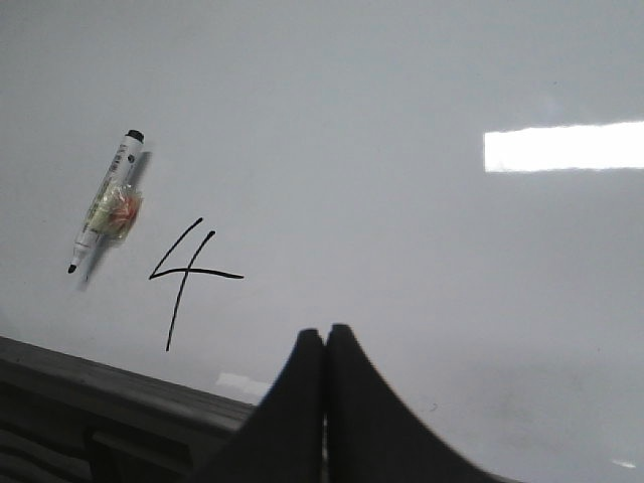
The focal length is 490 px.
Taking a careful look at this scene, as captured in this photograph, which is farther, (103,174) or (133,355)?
(103,174)

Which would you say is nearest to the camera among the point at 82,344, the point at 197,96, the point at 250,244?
the point at 250,244

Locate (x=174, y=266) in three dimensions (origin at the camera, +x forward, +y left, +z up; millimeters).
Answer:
(391, 120, -28)

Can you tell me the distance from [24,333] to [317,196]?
30.0 cm

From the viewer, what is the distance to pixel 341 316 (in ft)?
1.021

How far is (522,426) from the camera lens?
247mm

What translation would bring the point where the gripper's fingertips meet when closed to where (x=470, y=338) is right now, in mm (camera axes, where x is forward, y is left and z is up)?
(155, -79, -27)

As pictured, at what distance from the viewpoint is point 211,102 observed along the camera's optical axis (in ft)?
1.432

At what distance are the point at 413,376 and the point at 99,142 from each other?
383 millimetres

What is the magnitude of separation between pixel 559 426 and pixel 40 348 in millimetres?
400

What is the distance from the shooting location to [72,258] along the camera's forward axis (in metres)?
0.411

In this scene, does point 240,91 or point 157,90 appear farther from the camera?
point 157,90

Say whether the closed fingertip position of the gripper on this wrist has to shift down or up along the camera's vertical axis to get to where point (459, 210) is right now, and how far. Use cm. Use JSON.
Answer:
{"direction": "up", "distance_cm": 4.4}

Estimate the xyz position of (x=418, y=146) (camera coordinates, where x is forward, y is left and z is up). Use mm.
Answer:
(327, -61, 56)

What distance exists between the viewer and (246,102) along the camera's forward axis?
41.7cm

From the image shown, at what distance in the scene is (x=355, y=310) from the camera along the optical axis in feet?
1.012

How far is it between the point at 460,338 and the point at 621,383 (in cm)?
7.7

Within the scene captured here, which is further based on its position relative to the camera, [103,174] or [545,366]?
[103,174]

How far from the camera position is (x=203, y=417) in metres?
0.324

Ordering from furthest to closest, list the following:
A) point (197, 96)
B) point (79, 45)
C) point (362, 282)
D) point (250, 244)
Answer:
point (79, 45) > point (197, 96) > point (250, 244) > point (362, 282)

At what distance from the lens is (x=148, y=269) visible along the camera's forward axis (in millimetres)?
402

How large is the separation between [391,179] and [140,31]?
0.350 meters

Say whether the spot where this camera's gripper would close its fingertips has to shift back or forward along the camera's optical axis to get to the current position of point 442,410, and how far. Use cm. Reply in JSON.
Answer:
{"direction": "forward", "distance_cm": 14.9}

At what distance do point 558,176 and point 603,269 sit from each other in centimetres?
5.7

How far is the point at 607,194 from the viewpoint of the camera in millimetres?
264

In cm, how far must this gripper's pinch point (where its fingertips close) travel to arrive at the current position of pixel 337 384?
2.9

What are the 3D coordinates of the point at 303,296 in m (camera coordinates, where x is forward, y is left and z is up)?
(0.329, 0.015, -0.044)
